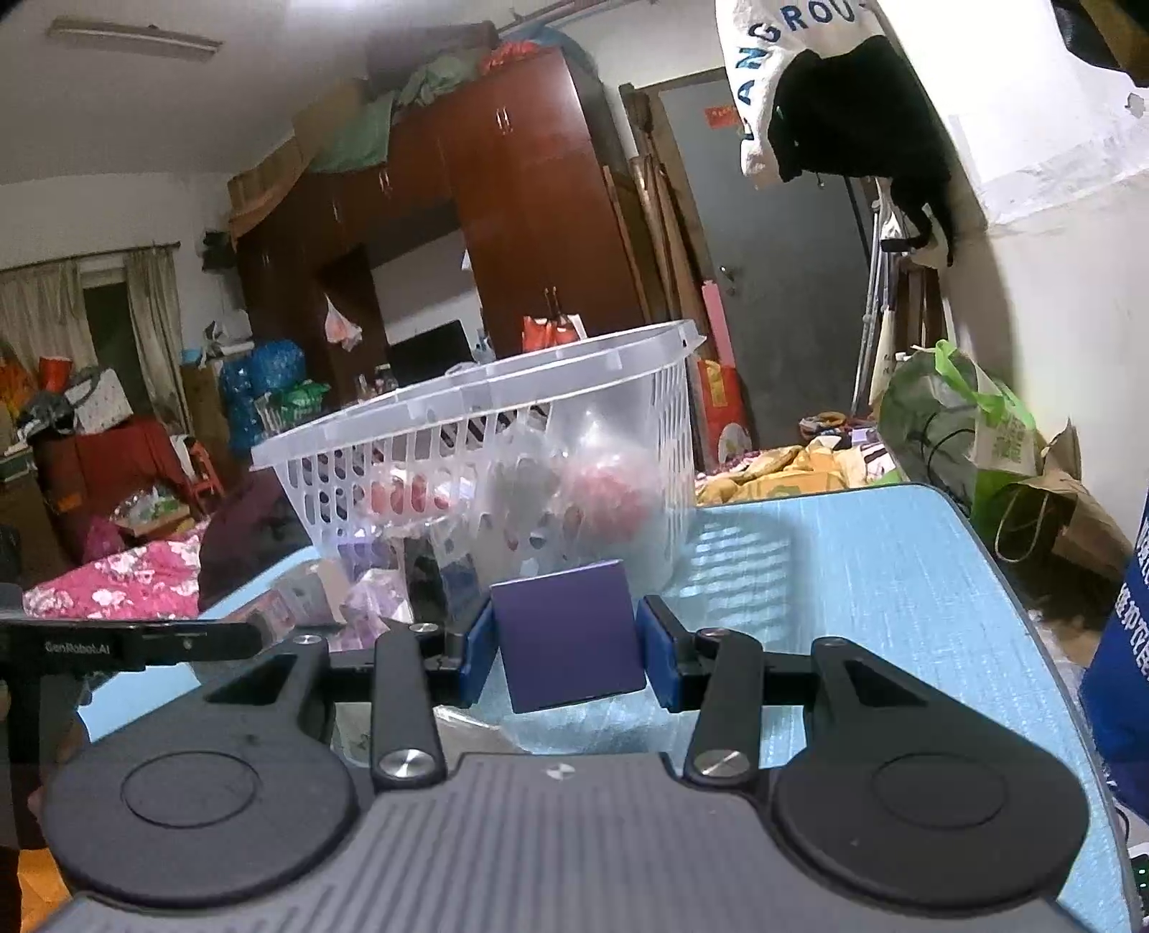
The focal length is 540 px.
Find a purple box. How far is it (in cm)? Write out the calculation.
Location: (568, 633)
Opposite edges: (501, 649), (635, 623)
Size in the image = √((635 - 501)² + (649 - 623)²) = 136 px
Physical size ≈ 3.2 cm
Distance = focal length × physical size / size in the image = 540 × 3.2 / 136 = 12.7 cm
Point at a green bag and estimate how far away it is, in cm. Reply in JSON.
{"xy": [955, 425], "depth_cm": 72.7}
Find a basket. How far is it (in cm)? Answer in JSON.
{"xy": [436, 445], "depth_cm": 26.1}
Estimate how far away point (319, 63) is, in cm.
241.4
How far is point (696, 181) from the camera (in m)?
2.306
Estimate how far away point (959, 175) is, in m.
0.768
